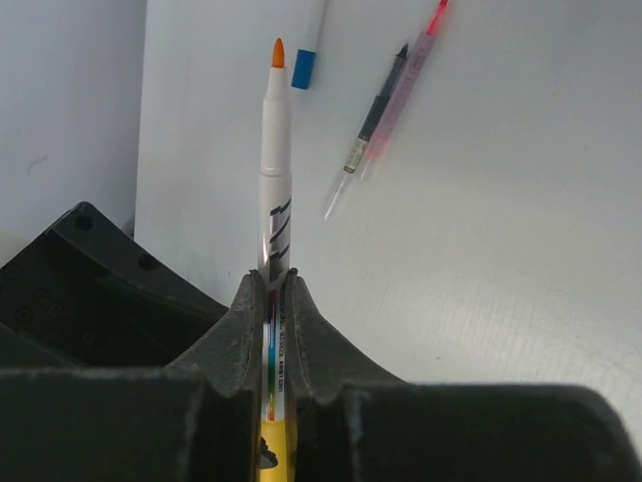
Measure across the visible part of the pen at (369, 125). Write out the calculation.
Physical span ≈ 15.4 cm
Opposite edges: (325, 219), (407, 46)
Span in pixels = sqrt((407 - 325)^2 + (219 - 46)^2) = 191 px
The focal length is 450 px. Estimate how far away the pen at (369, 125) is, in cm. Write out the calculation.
Distance from the camera = focal length * physical span / span in pixels = 450 * 15.4 / 191 = 36.3 cm
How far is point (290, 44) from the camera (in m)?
0.41
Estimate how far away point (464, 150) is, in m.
0.31
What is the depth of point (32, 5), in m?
0.55
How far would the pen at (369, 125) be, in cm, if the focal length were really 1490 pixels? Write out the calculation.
Distance from the camera = focal length * physical span / span in pixels = 1490 * 15.4 / 191 = 120.1 cm
